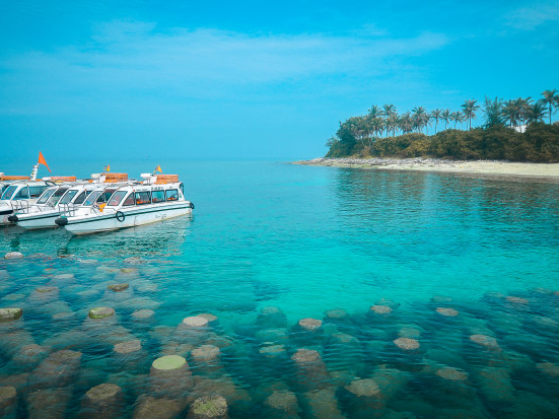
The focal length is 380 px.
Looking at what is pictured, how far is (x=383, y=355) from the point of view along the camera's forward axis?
9214 mm

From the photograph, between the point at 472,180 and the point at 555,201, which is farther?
the point at 472,180

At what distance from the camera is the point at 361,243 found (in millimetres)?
21695

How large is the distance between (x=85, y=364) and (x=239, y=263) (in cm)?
971

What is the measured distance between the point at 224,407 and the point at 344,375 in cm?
269

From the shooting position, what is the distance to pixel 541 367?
27.7 feet

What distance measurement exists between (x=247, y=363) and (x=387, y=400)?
3.20 m

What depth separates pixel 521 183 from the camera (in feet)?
177

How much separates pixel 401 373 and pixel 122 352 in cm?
653

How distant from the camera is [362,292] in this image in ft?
45.4

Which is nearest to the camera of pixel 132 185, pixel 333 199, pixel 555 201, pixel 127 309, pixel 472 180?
pixel 127 309

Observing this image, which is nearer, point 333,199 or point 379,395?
point 379,395

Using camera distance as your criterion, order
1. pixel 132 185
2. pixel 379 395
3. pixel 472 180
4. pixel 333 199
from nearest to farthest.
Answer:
1. pixel 379 395
2. pixel 132 185
3. pixel 333 199
4. pixel 472 180

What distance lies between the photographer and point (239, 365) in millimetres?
8784

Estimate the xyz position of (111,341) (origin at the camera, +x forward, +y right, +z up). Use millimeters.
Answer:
(9822, -4312, -3383)

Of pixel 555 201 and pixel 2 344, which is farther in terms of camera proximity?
pixel 555 201

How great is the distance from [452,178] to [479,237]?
1924 inches

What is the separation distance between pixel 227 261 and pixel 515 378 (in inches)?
502

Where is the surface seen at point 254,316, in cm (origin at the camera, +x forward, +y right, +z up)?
(1184, -79, -331)

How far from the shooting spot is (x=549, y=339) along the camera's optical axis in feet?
32.2

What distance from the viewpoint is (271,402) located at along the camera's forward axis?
24.2 ft

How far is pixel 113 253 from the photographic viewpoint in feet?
64.5

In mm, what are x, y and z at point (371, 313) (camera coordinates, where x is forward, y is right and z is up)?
(11867, 2870, -3256)
